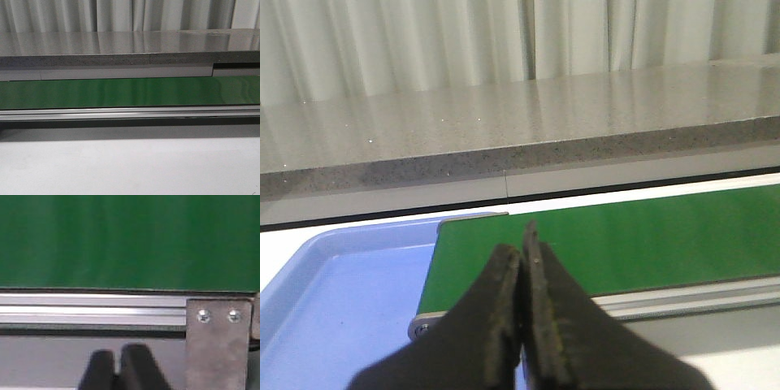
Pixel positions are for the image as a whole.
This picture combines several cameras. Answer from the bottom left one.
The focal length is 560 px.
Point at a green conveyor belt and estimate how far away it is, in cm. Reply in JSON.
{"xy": [51, 229], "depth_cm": 34.9}
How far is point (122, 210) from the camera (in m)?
0.365
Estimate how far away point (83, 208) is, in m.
0.370
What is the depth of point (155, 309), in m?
0.295
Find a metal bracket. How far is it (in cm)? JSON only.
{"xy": [220, 344], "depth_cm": 30.2}
